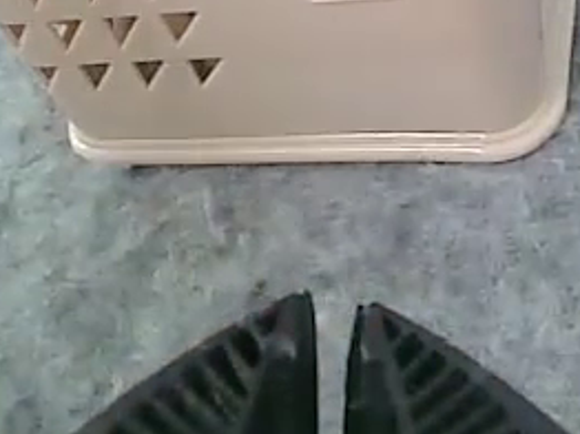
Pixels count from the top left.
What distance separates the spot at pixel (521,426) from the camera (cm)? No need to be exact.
Maybe 10 centimeters.
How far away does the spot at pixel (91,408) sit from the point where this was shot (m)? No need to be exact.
The spot at pixel (91,408) sits about 0.24 meters away.
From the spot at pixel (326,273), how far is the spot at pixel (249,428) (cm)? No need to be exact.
Around 14 centimeters, point to point.
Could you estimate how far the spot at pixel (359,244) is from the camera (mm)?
About 246 millimeters.
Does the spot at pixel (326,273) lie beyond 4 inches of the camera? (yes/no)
Yes
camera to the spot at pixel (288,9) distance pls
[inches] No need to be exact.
9 inches, roughly.
